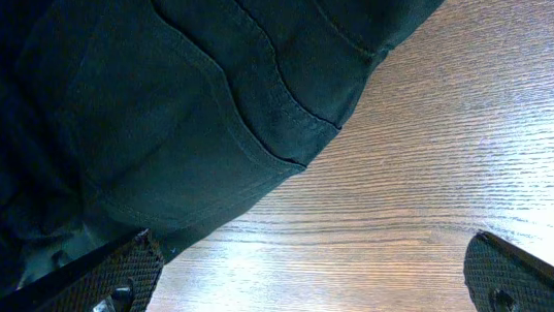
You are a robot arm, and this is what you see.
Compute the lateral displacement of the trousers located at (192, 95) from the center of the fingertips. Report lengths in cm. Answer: left: 7.3
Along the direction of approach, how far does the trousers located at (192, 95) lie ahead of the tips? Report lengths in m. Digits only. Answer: 0.117
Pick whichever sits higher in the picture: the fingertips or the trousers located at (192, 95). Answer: the trousers located at (192, 95)
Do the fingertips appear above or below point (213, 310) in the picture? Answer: above
